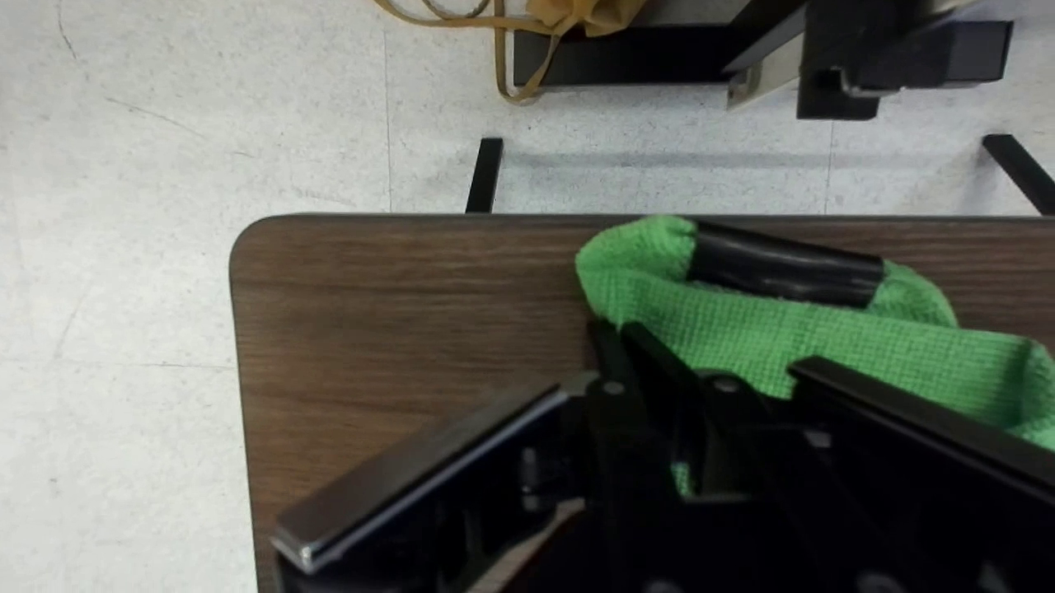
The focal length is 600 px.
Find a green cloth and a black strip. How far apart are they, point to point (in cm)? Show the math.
Green cloth: at (979, 371), depth ≈ 14.2 cm
Black strip: at (760, 264), depth ≈ 15.4 cm
Difference across the image ≈ 5.3 cm
Depth difference = 15.4 - 14.2 = 1.2 cm
Straight-line distance = sqrt(difference across the image^2 + depth difference^2) = sqrt(5.3^2 + 1.2^2) = 5.4 cm
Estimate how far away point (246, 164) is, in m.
0.896
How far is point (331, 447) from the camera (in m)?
0.189
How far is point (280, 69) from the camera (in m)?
0.862
